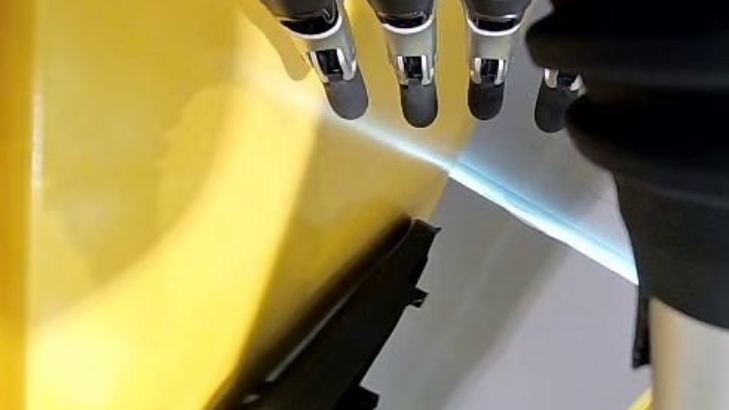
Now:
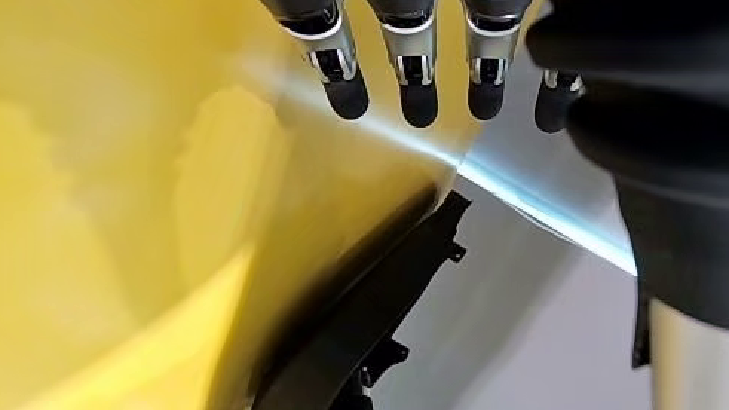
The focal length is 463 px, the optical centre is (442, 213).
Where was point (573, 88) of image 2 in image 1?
on the gripper
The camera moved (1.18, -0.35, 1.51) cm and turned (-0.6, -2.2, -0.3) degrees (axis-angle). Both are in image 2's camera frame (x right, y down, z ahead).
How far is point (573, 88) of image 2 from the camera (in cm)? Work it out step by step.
Same point in image 1: it moves with the camera, so can't triangulate
Depth ≈ 16.1 cm
